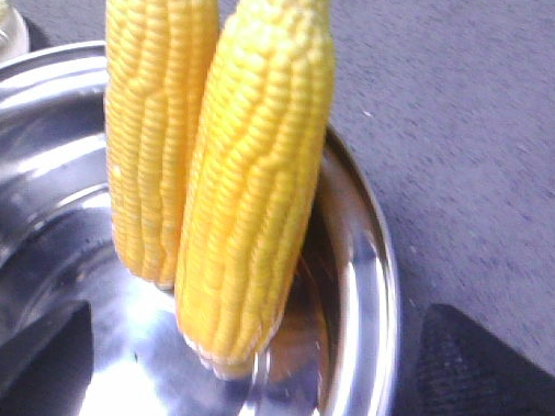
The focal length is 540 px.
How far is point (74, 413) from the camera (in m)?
0.108
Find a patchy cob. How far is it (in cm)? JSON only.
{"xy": [267, 100], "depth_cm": 17.2}
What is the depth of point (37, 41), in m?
0.454
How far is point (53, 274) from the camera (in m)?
0.296
